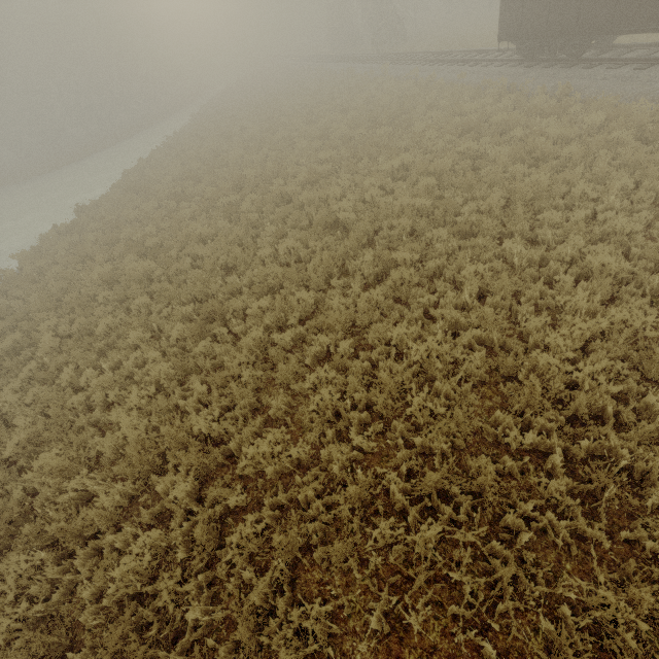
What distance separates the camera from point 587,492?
405 cm

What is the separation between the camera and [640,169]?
773 centimetres

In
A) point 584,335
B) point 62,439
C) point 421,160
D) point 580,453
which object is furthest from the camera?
point 421,160

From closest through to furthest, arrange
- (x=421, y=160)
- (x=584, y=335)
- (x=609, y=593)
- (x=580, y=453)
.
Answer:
(x=609, y=593), (x=580, y=453), (x=584, y=335), (x=421, y=160)

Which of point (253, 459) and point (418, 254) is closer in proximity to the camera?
point (253, 459)

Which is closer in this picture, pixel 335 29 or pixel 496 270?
pixel 496 270

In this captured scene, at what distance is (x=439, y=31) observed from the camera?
107ft

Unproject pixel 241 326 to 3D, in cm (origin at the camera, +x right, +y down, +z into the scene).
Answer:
(-207, -6, 774)

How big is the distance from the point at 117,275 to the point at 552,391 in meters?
13.0

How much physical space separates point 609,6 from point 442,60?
11338 mm

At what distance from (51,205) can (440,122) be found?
96.5 feet

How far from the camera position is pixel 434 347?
5492 millimetres

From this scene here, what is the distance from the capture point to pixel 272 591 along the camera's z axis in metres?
4.05

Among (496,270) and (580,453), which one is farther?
(496,270)

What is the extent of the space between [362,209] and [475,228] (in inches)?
142

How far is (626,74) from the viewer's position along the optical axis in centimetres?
1141

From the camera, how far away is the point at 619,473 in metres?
4.11

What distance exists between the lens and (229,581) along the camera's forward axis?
439cm

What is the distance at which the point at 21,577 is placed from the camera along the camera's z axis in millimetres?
5047

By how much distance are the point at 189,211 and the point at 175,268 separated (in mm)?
5196

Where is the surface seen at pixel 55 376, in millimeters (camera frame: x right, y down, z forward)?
(-6962, 1189, 8359)
